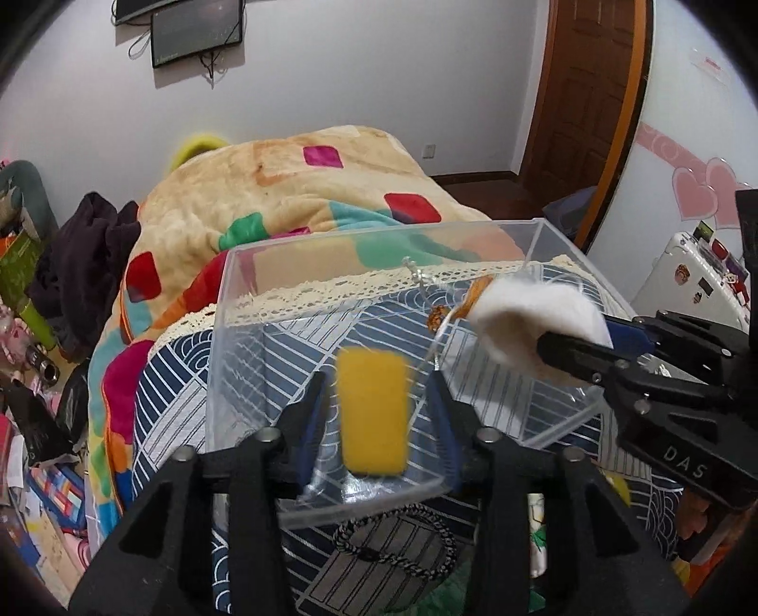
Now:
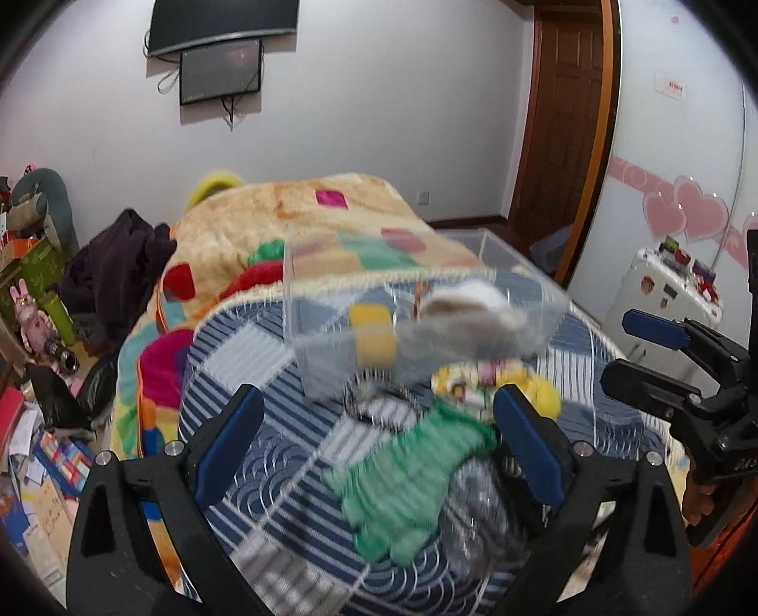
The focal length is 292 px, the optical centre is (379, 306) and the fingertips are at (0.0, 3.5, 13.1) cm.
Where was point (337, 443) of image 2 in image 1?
[330, 583]
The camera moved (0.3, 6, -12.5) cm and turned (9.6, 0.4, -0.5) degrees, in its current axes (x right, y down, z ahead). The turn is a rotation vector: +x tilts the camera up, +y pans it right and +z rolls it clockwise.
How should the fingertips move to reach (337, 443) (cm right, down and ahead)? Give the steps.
Same point in image 1: (330, 583)
Lens distortion: too large to triangulate
Estimated depth ≈ 19.8 cm
Right of the camera ≈ -3.1 cm
Down from the camera ≈ 10.2 cm
Offset = (right, down, depth) − fingertips = (-3.1, 10.2, 19.8) − (0.0, 3.5, 13.1) = (-3.1, 6.7, 6.7) cm
Would the fingertips close on that exact spot? no
